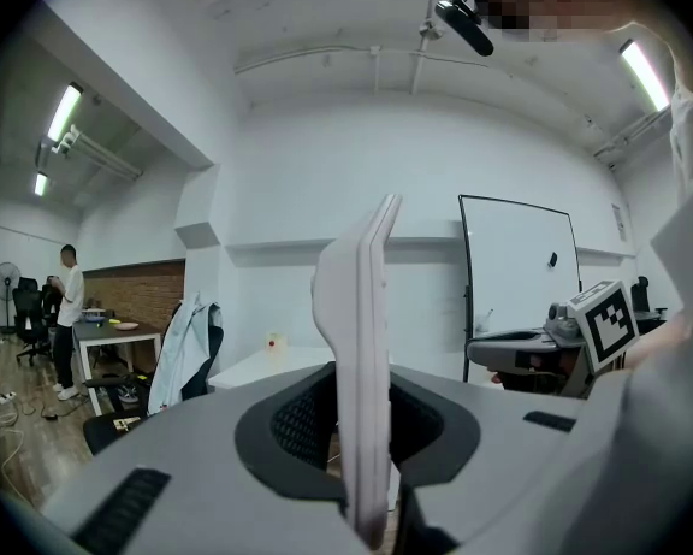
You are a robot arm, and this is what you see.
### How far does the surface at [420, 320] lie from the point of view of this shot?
about 121.2 cm

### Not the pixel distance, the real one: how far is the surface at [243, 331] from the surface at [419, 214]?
about 157.2 cm

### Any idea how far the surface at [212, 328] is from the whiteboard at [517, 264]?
about 186.9 cm

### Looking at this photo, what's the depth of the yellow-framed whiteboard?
not in the image

